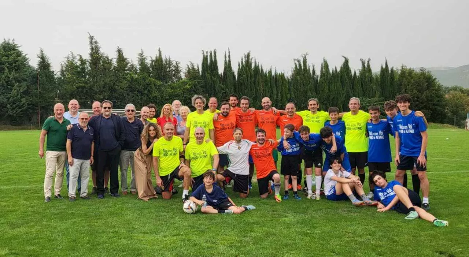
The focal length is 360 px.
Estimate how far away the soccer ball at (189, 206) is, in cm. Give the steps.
Endpoints: (182, 206), (197, 207)
Actual span: about 23.1 cm
Span in the image = sqrt((197 - 182)^2 + (207 - 206)^2) = 15 px
Distance from the camera = focal length * actual span / span in the image = 360 * 23.1 / 15 = 554.4 cm
